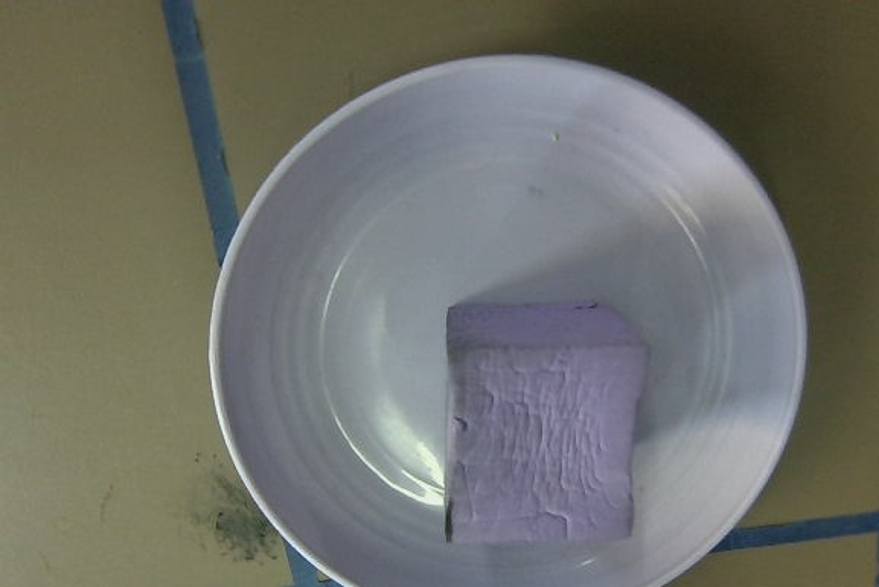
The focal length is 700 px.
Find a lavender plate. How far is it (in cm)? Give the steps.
Location: (303, 442)
Edge pixels: (210, 343), (806, 343)
Apparent span = 806 − 210 = 596 px
Actual span ≈ 19.5 cm
Depth = focal length × actual span / apparent span = 700 × 19.5 / 596 = 22.9 cm
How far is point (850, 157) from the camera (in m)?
0.244
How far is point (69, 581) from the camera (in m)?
0.277
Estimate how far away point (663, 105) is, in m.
0.214
